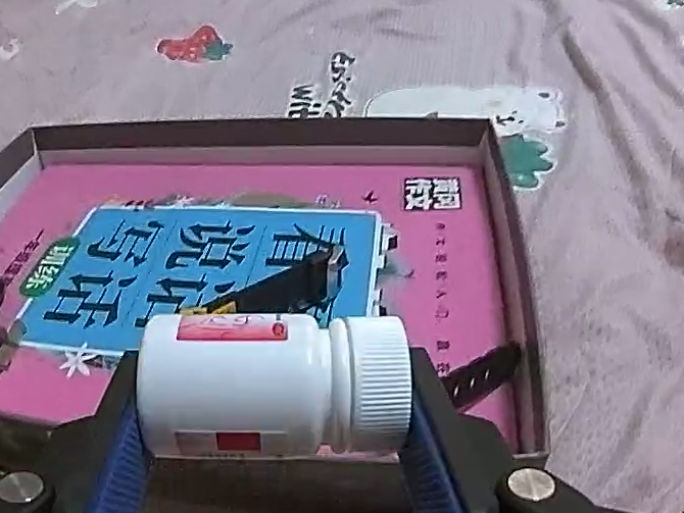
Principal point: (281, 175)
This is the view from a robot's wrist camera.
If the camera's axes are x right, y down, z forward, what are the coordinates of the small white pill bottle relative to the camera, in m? (-0.009, 0.030, 0.100)
